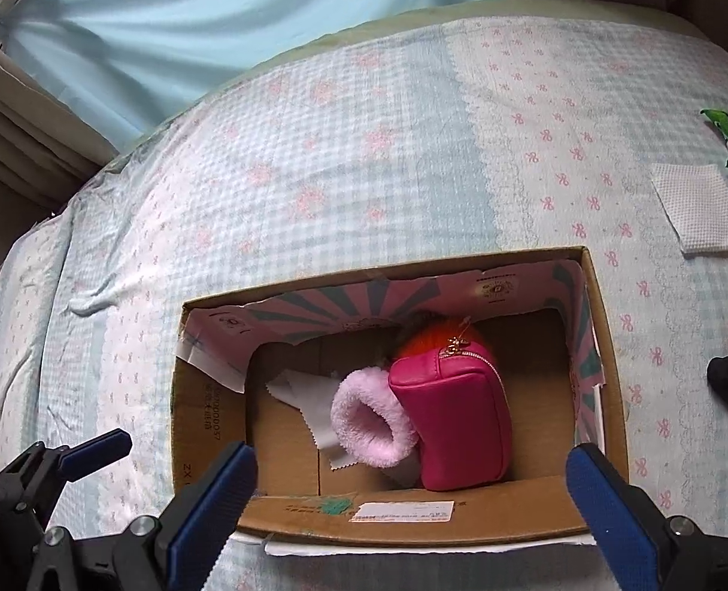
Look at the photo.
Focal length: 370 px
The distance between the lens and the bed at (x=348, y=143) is 437 millimeters.
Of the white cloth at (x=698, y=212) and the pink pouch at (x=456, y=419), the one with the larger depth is the white cloth.
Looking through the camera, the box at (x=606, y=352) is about 171 millimeters away.
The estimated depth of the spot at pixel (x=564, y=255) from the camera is 201 millimeters.
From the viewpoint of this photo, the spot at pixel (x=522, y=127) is 356 millimeters away.
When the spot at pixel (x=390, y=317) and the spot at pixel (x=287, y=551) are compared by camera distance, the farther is the spot at pixel (x=390, y=317).
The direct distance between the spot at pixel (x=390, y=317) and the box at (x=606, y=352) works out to 169 millimeters.
